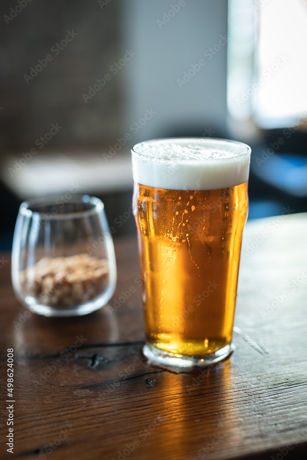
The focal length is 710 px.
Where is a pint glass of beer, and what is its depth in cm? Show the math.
Position in the image: (189, 246)
Endpoints: (187, 369), (191, 139)
Apparent span = sqrt((191 - 187)^2 + (369 - 139)^2) = 230 px
Real span: about 16.7 cm
Distance = focal length * real span / apparent span = 710 * 16.7 / 230 = 51.6 cm
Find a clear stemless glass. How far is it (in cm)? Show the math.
Position in the image: (63, 255)
Endpoints: (59, 197), (66, 315)
Apparent span = sqrt((66 - 59)^2 + (315 - 197)^2) = 118 px
Real span: about 10.2 cm
Distance = focal length * real span / apparent span = 710 * 10.2 / 118 = 61.4 cm
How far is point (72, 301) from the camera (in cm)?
59.9
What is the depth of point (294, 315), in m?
0.599
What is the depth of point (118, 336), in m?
0.573
